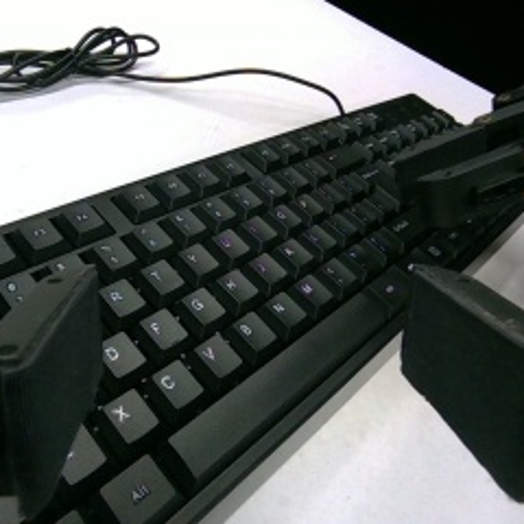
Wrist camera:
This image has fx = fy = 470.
(1) To place the space bar at (221, 433) at the black keyboard at (256, 247), would a person move it down or up in the picture?
Solution: Up
(2) Quick one: the space bar at (221, 433) wider than 3 cm? Answer yes or no.
Solution: No
